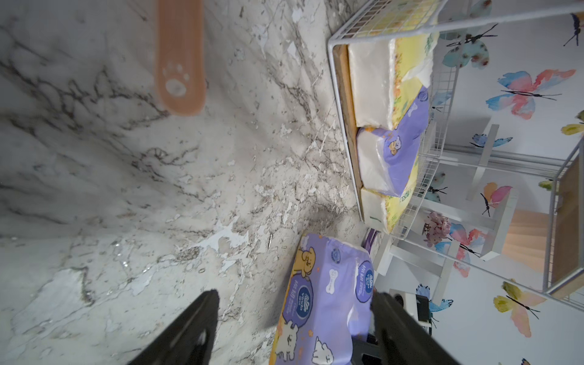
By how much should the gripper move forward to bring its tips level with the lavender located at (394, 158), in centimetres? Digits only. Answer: 18.4
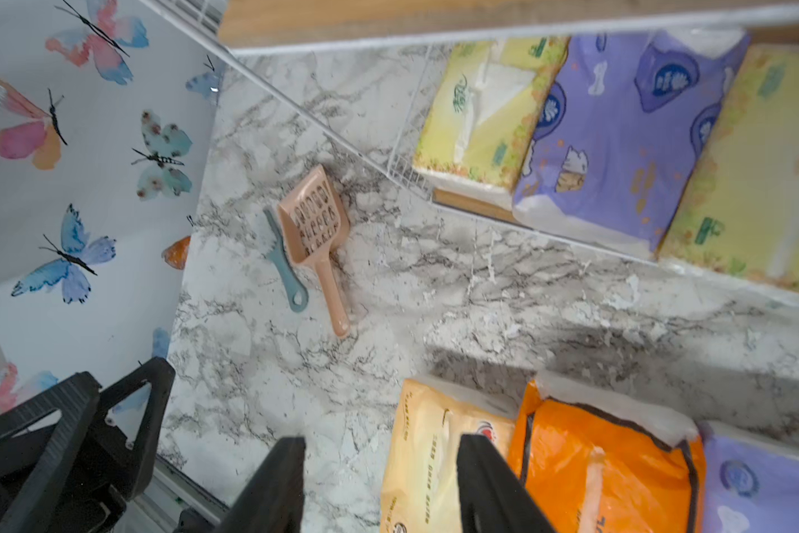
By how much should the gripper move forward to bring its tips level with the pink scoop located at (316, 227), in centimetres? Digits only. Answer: 36.5
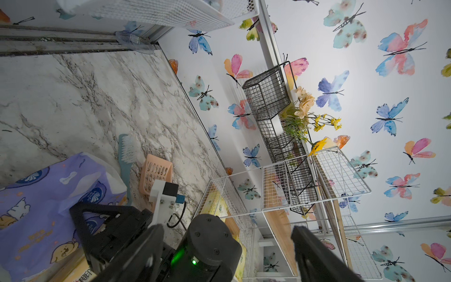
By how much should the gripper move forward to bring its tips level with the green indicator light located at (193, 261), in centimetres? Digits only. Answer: 2.8
